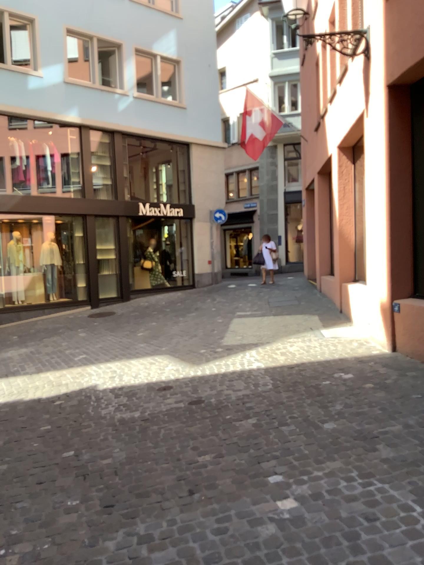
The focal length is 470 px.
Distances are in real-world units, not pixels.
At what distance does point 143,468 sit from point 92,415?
1.47m

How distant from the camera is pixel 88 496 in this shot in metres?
2.99

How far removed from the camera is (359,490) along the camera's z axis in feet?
8.84

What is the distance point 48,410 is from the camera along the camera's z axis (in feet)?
16.2

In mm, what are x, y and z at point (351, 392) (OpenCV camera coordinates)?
(1295, 1050, 4395)

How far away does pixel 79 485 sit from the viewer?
316 centimetres

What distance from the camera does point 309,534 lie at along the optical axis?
2340mm

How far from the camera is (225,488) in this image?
2.90 meters

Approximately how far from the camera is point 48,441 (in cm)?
407

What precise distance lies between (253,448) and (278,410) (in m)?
0.76

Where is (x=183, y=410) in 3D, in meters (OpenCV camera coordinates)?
(-0.28, 1.23, 4.44)

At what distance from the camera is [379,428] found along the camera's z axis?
139 inches

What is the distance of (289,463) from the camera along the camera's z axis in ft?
10.3

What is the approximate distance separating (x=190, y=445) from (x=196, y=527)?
1.12 meters

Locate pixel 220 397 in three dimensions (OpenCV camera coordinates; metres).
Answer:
(0.08, 1.16, 4.69)
